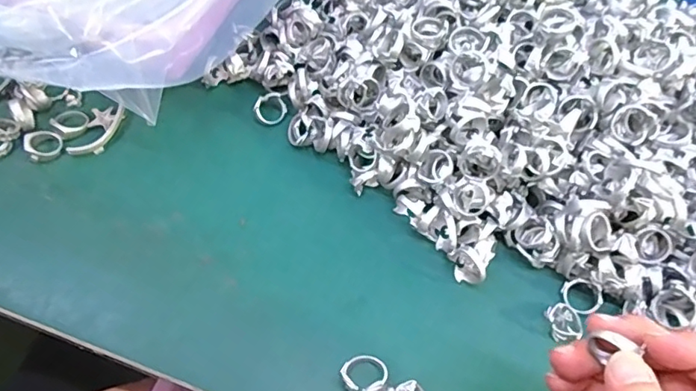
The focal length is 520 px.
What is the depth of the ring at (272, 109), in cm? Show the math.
Opposite edges: (252, 109), (288, 109)
True size ≈ 2.8 cm
Size in the image = 288 - 252 = 36 px
Distance = focal length * true size / size in the image = 520 * 2.8 / 36 = 40.4 cm
